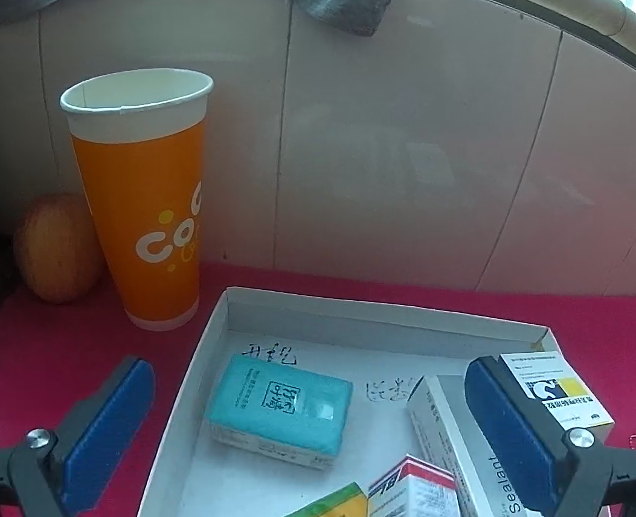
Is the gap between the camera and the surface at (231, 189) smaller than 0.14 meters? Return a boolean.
false

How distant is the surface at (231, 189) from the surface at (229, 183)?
0.005 meters

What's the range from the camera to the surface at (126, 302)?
0.235 meters

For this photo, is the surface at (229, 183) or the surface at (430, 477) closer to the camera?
the surface at (430, 477)

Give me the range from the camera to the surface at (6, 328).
0.215 meters

